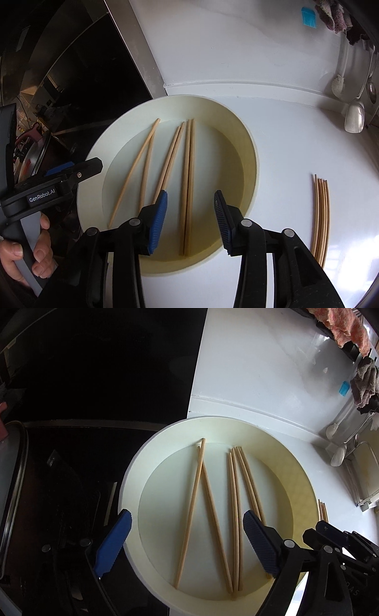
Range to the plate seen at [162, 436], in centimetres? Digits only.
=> 21.2
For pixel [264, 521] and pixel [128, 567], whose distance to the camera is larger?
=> pixel [264, 521]
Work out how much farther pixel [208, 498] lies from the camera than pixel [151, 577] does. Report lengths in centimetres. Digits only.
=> 9.4
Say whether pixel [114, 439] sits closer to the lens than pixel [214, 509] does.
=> no
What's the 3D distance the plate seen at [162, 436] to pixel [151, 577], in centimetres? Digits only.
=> 17.8
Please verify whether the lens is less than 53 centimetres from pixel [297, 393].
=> yes
